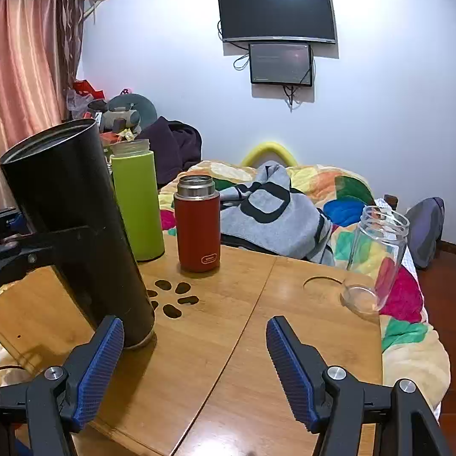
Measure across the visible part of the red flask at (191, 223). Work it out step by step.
Real span ~ 5.7 cm
Opposite edges: (176, 224), (219, 223)
Span in pixels = sqrt((219 - 176)**2 + (224 - 223)**2) = 43 px
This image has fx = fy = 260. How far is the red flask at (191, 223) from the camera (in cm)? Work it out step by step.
Distance from the camera = focal length * real span / span in pixels = 260 * 5.7 / 43 = 34.5 cm
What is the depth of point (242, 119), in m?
1.595
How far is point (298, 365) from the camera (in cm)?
7.9
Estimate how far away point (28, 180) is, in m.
0.112
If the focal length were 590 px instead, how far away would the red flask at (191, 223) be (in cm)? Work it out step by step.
Distance from the camera = focal length * real span / span in pixels = 590 * 5.7 / 43 = 78.2 cm
